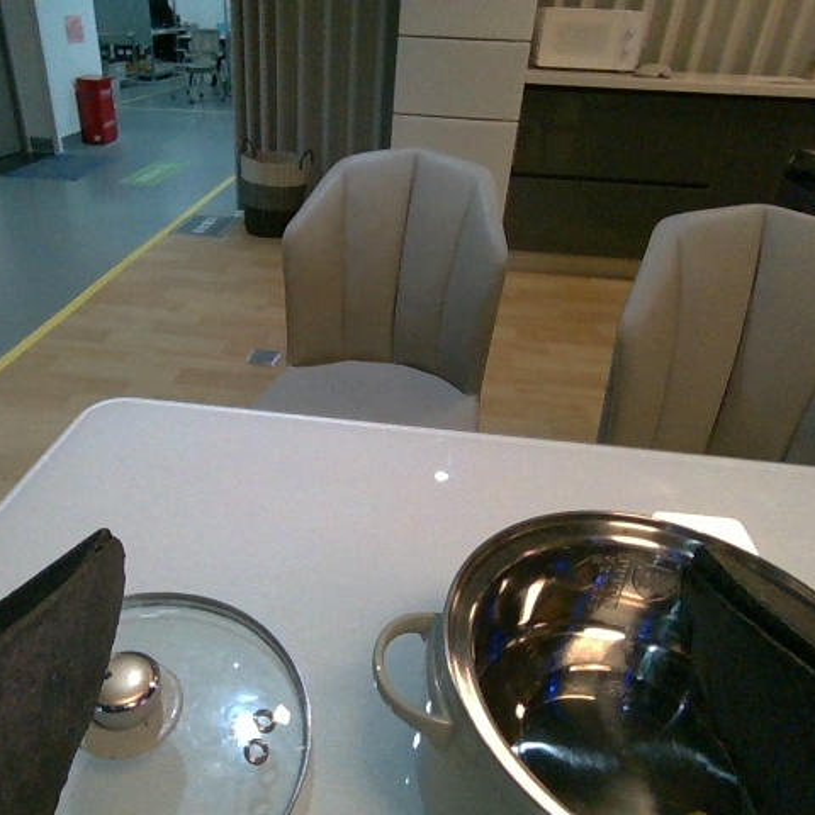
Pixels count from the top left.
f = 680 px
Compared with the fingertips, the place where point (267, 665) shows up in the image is lower.
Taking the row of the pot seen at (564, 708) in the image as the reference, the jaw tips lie above it.
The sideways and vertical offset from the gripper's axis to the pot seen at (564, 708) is 135 mm right and 302 mm down.
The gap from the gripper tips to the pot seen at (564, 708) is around 386 mm.
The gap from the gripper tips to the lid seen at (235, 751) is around 404 mm.
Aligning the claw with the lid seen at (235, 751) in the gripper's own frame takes 76 mm left and 344 mm down.
